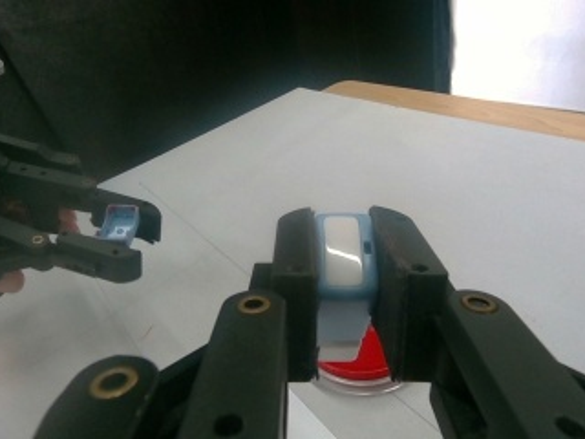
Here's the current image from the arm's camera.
Prompt: Identify whichever of pixel x=432, y=33 and pixel x=59, y=379 lies farther from the camera.
Response: Pixel x=432, y=33.

Prompt: How far into the scene is pixel x=384, y=194, counting from the camera?
Response: 35.0 cm.

Prompt: distance camera pixel x=176, y=355
Response: 26.0 cm.

Prompt: depth from camera for pixel x=463, y=189
Response: 33.0 cm.

Prompt: Is pixel x=565, y=262 or pixel x=329, y=53 the nearer one?
Response: Pixel x=565, y=262.

